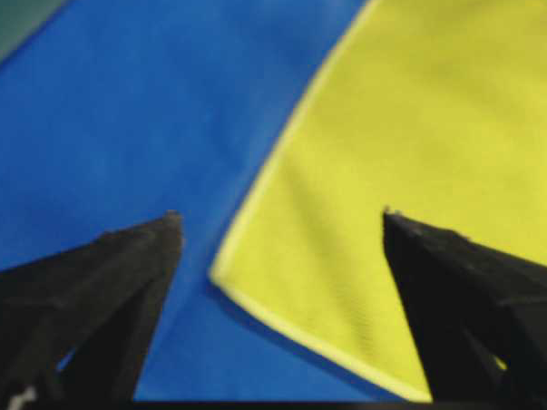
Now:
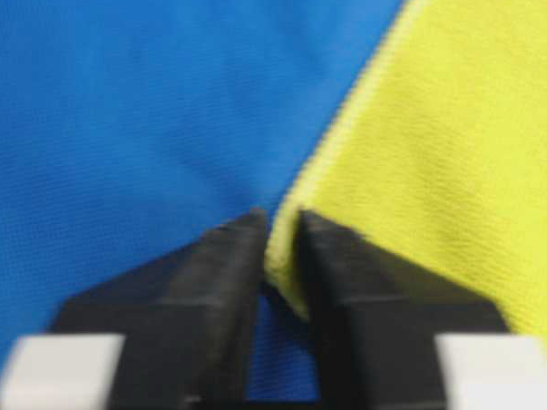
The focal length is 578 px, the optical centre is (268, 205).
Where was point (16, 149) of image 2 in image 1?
[59, 219]
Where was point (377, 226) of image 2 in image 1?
[270, 249]
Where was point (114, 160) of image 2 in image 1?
[117, 222]
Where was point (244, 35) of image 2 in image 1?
[192, 150]
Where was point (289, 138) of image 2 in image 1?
[219, 205]
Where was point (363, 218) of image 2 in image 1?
[262, 245]
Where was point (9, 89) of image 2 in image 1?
[54, 186]
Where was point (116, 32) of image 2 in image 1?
[117, 151]
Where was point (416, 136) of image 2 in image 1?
[292, 200]
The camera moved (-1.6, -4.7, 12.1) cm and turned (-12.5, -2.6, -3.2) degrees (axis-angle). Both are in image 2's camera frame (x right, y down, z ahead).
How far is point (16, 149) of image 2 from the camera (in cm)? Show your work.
In image 1: (59, 219)
Lens distortion: small
Without the rotation = (59, 219) rotated by (12.5, 2.6, 3.2) degrees = (87, 81)
Shift in x = 87 - 16 = 71 px
Pixels from centre = 87 - 268 = -181 px
Depth = (focal length · move right - pixels from centre · move ahead) / shift = (578 · (-1.6) - (-181) · 12.1) / 71 = (-924.8 - (-2190.1)) / 71 = 1265.3 / 71 = 17.8 cm
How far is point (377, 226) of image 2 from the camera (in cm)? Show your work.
In image 1: (270, 249)
Lens distortion: small
Without the rotation = (270, 249) rotated by (12.5, 2.6, 3.2) degrees = (298, 123)
Shift in y = 123 - 226 = -103 px
Pixels from centre = 123 - 205 = -82 px
Depth = (focal length · move down - pixels from centre · move ahead) / shift = (578 · (-4.7) - (-82) · 12.1) / (-103) = (-2716.6 - (-992.2)) / (-103) = -1724.4 / (-103) = 16.7 cm
